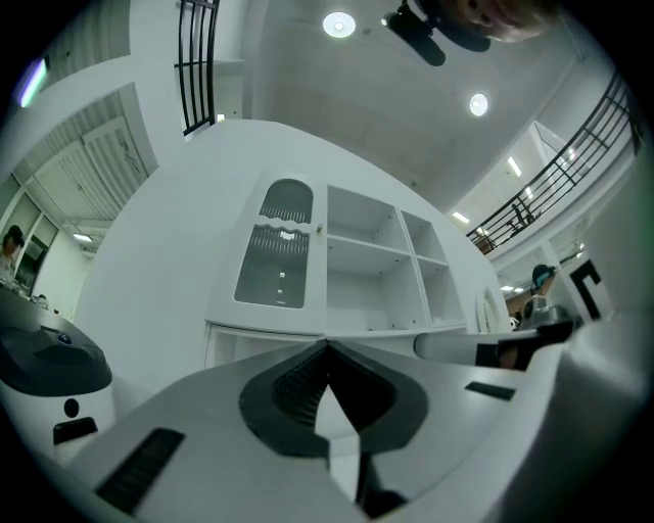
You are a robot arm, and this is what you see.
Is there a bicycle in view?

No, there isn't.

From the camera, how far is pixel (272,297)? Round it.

Approximately 38 centimeters.

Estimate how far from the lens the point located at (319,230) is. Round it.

Looks like 50 centimeters.

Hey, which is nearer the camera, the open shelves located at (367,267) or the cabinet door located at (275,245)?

The cabinet door, it seems.

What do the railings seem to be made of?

They look like black-painted metal.

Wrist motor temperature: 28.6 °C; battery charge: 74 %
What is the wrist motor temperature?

28.6 °C

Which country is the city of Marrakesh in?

Marrakesh is in Morocco.

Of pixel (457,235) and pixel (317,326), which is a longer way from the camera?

Pixel (457,235) is farther.

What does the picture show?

A fisheye view of a bright white room with a white wall cabinet that has open shelves, black railings higher up, and part of a gripper in the foreground.

